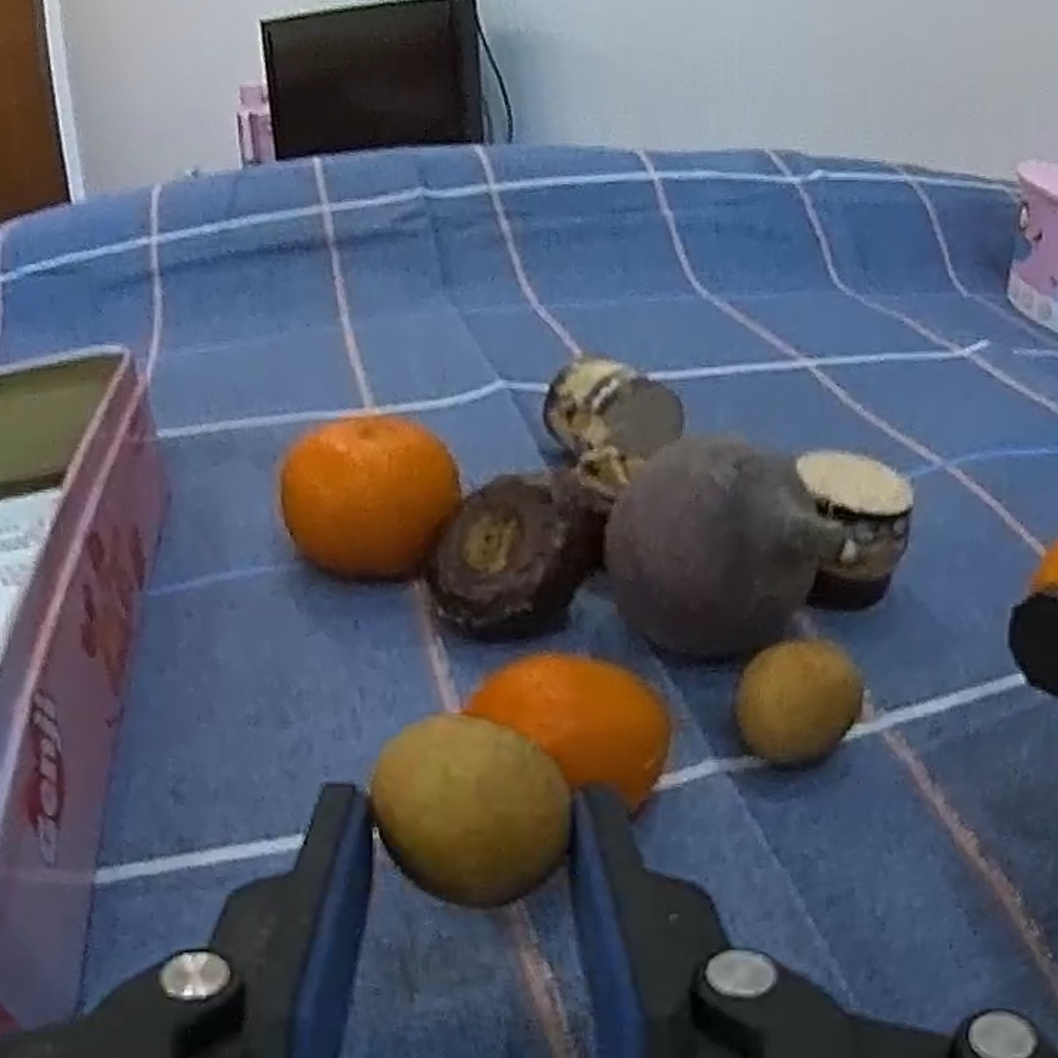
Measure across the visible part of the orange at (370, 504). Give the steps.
Physical size ≈ 4.1 cm
Opposite edges: (370, 414), (370, 578)
Size in pixels = 578 − 414 = 164 px
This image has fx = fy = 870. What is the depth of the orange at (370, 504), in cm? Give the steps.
Depth = focal length × physical size / size in pixels = 870 × 4.1 / 164 = 21.7 cm
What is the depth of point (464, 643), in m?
0.199
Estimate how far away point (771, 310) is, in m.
0.384
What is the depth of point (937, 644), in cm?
19.0
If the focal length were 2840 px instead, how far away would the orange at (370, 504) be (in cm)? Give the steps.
Depth = focal length × physical size / size in pixels = 2840 × 4.1 / 164 = 71.0 cm
